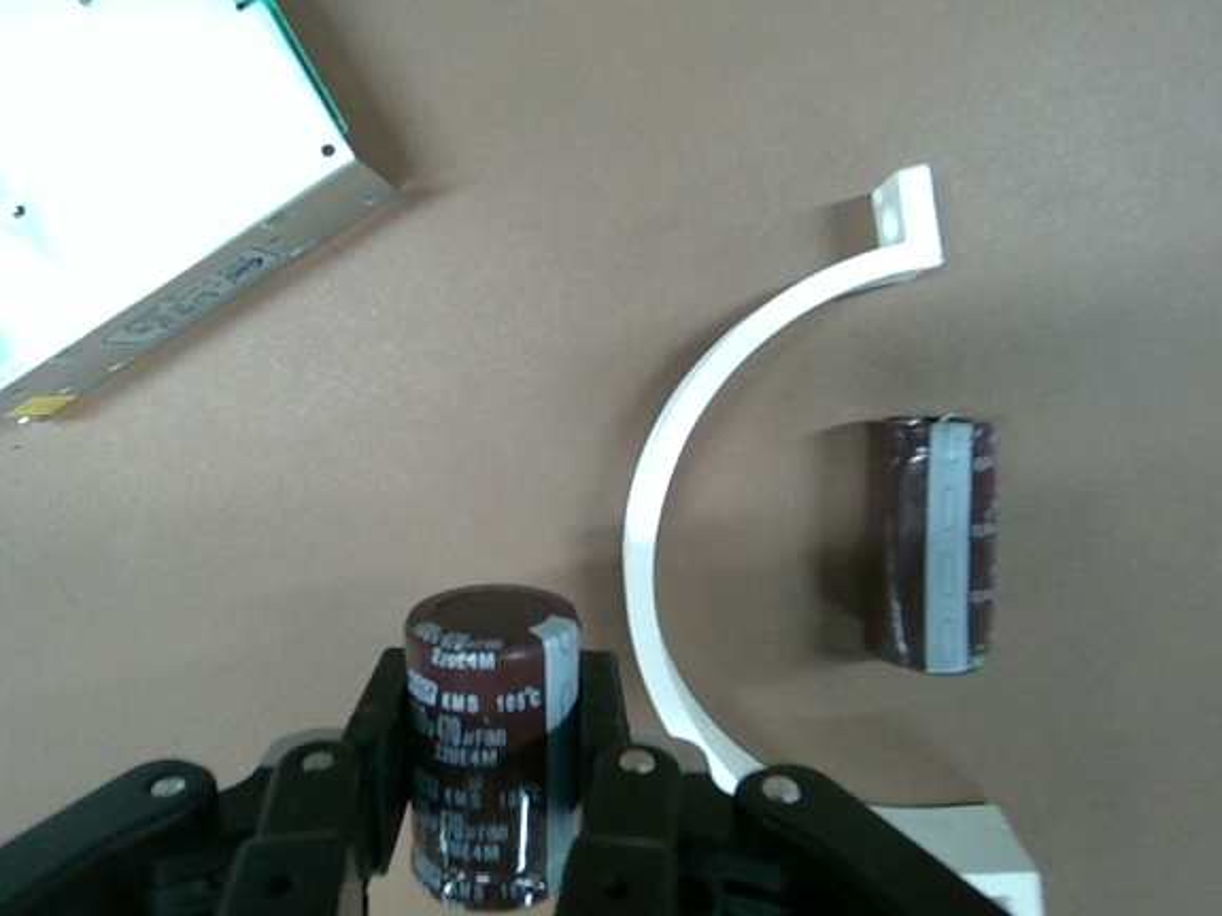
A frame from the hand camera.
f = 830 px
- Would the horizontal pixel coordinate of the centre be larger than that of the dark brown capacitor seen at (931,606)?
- No.
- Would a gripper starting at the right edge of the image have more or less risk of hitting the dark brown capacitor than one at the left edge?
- More.
